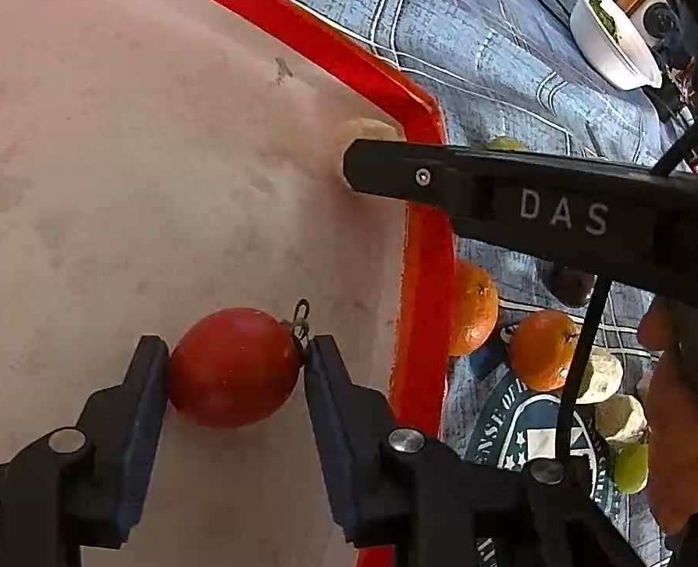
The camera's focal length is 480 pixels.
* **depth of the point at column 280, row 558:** 119 millimeters
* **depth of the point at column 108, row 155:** 134 millimeters
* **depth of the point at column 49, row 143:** 123 millimeters
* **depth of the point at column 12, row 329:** 102 millimeters
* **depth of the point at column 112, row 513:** 64 millimeters
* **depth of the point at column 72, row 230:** 120 millimeters
